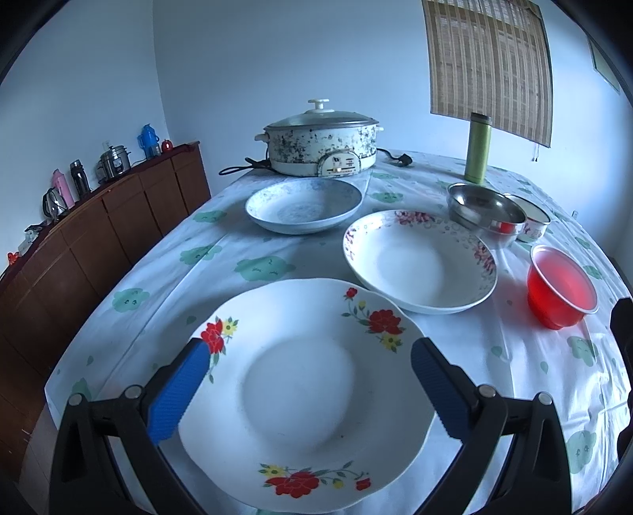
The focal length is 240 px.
Estimate the distance that separates the pale blue-patterned shallow dish near (304,210) and the cloud-printed white tablecloth near (253,269). Report lengths in inches. Answer in JSON. Answer: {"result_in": 5.9}
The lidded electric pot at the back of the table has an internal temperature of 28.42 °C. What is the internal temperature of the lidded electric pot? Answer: The pot's internal temperature is 28.42 °C.
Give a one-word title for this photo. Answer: Tableware
The cloud-printed white tablecloth near (253,269) vs the surface at (232,327): is the first one farther from the camera? Answer in JSON. Answer: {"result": true}
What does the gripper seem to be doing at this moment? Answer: Reaching for a dish
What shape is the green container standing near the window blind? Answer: A tall, slim cylinder
How far does the camera sit from the pale blue-patterned shallow dish near (304,210) in inches? Answer in JSON. Answer: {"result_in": 14.8}
